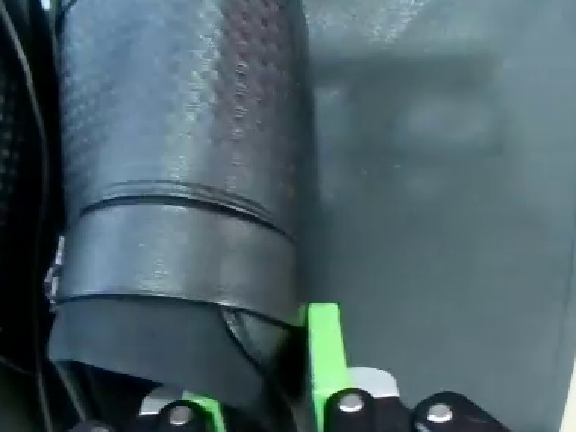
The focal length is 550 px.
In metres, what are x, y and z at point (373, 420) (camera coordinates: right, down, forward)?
(0.016, 0.039, 0.099)

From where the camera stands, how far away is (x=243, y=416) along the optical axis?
109mm

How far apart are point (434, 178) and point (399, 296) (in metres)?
0.049

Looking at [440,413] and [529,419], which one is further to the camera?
[529,419]

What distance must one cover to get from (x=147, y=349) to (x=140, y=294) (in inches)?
0.44

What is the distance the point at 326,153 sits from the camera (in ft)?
0.649

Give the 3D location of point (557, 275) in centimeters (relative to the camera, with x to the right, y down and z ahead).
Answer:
(10.7, 2.4, 20.2)

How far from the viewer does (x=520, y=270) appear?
0.203 m

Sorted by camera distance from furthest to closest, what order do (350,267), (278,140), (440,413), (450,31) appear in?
(350,267) > (450,31) > (278,140) > (440,413)

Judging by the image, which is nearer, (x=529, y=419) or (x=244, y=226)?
(x=244, y=226)

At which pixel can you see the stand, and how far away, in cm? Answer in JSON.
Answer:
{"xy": [458, 120], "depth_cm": 18.9}

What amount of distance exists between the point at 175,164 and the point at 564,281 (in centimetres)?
16.6

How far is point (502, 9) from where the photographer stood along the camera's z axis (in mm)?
174

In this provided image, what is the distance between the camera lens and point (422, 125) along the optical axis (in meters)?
0.191

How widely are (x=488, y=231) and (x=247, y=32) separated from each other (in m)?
0.125

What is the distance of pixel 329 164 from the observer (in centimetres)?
19.9

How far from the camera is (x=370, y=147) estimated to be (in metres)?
0.195

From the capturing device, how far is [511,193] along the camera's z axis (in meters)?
0.194
